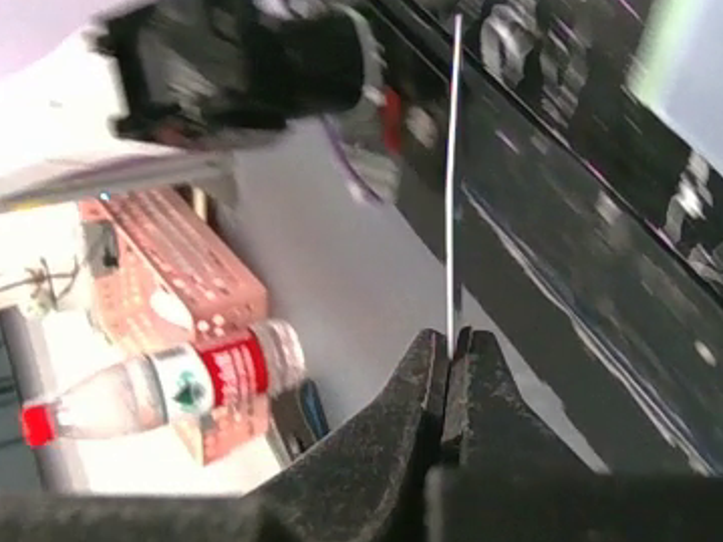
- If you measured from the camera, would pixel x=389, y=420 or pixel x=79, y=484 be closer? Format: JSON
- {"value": "pixel x=389, y=420"}
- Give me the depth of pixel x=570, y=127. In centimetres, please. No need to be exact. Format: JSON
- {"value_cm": 37}
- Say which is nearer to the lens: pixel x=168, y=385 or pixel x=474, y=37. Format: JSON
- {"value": "pixel x=474, y=37"}
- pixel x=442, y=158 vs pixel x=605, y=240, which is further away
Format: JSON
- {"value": "pixel x=442, y=158"}
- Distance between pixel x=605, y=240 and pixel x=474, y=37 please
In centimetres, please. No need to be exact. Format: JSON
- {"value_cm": 13}
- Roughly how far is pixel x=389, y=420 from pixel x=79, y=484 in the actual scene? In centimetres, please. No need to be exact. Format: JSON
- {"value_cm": 263}
